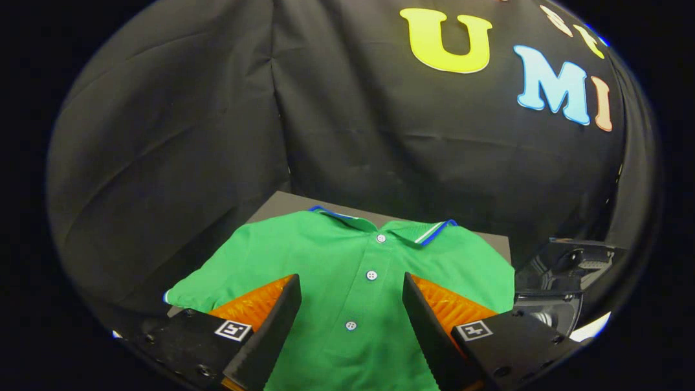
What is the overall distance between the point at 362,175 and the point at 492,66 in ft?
2.41

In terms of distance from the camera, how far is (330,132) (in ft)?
2.51

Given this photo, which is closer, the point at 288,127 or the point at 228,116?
the point at 228,116

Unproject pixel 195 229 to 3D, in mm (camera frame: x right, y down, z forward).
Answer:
(-529, 134, 590)

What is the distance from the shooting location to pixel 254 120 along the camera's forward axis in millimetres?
639

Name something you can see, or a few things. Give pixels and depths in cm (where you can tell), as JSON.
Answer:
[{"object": "green polo shirt", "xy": [325, 265]}, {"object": "dark table", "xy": [280, 203], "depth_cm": 36.8}]

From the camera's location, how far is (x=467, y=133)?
64.0 cm

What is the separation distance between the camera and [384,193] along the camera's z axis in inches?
36.06

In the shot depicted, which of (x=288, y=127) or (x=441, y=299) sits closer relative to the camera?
(x=441, y=299)

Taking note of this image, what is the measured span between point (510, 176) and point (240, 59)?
43.38 inches

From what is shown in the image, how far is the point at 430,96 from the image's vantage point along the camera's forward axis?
60.9 centimetres

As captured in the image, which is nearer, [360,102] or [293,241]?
[293,241]

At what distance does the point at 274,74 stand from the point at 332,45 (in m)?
0.23

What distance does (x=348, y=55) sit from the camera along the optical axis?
565 mm

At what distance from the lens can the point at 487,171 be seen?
68.4 centimetres

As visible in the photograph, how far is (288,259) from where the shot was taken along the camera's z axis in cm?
20.5

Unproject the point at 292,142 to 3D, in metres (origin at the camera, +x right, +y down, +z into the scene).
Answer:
(-0.216, -0.234, 0.782)

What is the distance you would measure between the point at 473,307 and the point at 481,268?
119 mm
